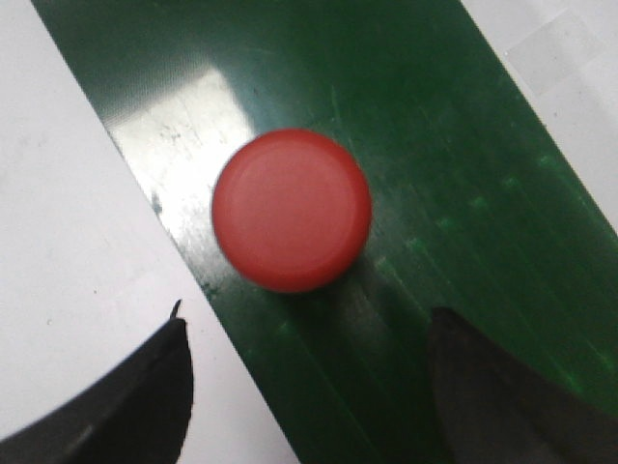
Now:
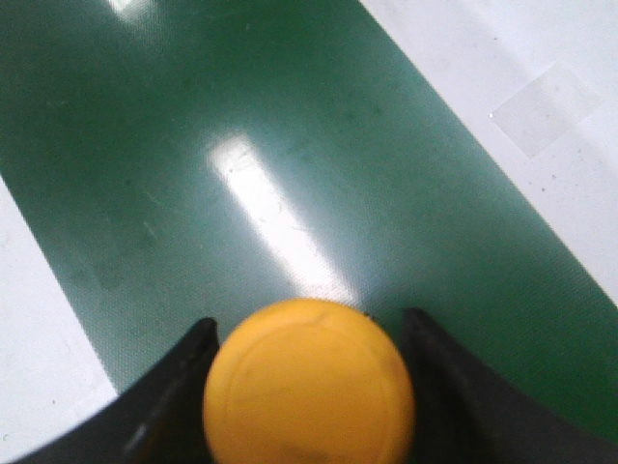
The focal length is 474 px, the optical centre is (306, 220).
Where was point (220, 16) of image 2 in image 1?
out of view
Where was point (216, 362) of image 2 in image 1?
moved
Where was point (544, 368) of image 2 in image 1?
[546, 265]
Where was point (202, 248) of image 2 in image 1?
hidden
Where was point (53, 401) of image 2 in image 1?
[95, 291]
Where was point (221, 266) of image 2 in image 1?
hidden
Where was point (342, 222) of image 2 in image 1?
[386, 137]
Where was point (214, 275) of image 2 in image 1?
hidden
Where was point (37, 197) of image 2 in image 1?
[106, 95]
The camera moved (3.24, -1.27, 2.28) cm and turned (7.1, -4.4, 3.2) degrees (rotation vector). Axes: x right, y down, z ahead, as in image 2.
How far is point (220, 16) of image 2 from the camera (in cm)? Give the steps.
Match in image 1: out of view, so can't triangulate
Estimated depth ≈ 18.5 cm
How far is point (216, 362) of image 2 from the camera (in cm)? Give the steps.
Match in image 1: it moved, so can't triangulate
Estimated depth ≈ 9.5 cm
